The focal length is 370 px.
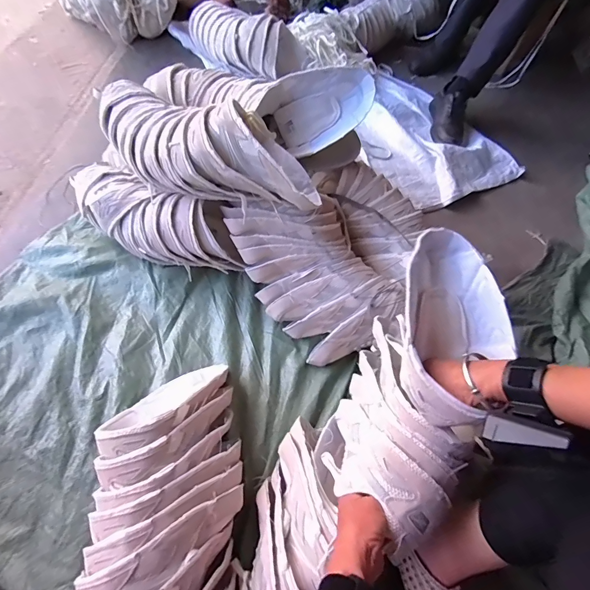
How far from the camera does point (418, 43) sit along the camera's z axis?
1561 mm

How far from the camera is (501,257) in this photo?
100.9 centimetres

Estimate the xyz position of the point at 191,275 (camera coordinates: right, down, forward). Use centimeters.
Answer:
(-22.6, -4.1, 80.3)

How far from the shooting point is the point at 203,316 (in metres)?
0.779

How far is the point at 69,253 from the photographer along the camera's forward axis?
2.651 feet

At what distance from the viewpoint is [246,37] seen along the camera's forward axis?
116.3cm

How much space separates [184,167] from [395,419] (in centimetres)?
51.0

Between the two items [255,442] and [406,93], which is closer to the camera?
[255,442]

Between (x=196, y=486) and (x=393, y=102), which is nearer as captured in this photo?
(x=196, y=486)

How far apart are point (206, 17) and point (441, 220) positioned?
1013mm

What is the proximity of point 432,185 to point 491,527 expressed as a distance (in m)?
0.910

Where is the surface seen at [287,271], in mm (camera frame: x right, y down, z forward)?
(-15, -45, 721)

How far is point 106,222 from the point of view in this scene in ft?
2.530

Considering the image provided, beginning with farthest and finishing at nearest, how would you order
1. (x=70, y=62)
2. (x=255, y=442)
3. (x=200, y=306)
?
(x=70, y=62), (x=200, y=306), (x=255, y=442)

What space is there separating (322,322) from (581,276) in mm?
698

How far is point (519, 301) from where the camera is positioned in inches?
35.47

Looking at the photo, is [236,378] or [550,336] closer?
[236,378]

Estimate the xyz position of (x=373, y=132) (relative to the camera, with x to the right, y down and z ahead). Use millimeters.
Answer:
(254, -525, 1200)

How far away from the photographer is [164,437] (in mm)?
530

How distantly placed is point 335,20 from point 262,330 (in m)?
1.154

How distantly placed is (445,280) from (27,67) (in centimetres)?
147.0

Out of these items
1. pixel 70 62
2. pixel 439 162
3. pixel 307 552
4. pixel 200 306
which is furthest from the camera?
pixel 70 62

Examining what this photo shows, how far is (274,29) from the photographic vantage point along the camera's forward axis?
118.1 centimetres
